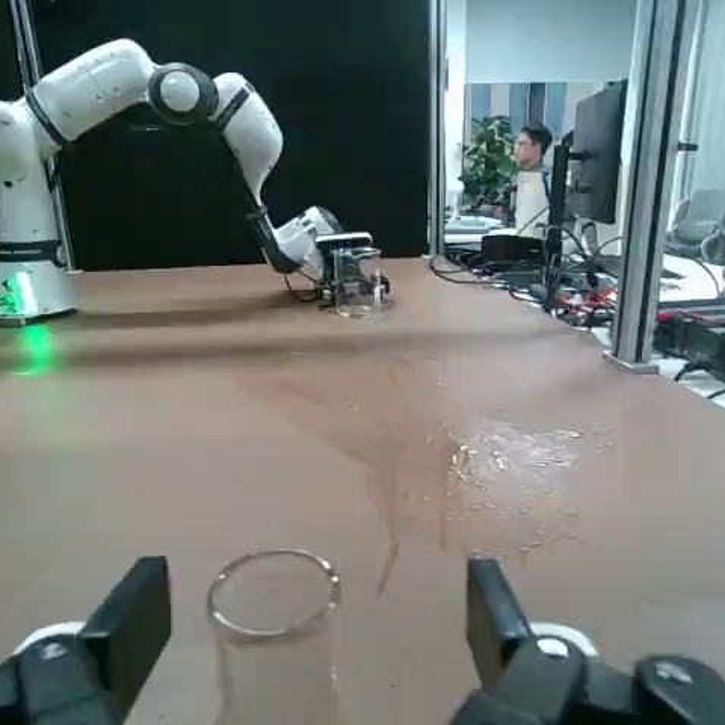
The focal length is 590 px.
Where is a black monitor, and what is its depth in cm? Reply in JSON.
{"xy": [598, 127], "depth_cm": 147.8}
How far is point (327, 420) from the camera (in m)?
0.633
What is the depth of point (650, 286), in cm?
74.5
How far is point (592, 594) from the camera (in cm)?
35.7
